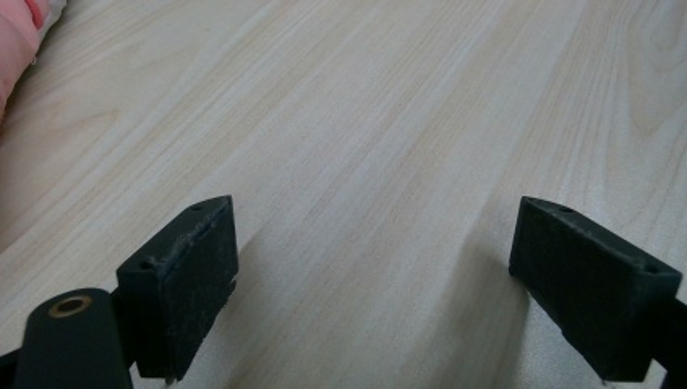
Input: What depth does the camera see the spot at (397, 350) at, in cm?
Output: 9.3
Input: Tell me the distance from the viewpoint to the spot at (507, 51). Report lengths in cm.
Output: 14.7
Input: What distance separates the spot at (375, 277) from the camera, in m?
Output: 0.102
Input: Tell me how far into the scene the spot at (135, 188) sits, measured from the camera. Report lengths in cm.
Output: 11.5
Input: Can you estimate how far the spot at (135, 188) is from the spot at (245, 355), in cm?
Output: 6.6
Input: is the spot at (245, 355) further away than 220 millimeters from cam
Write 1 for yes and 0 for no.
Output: 0
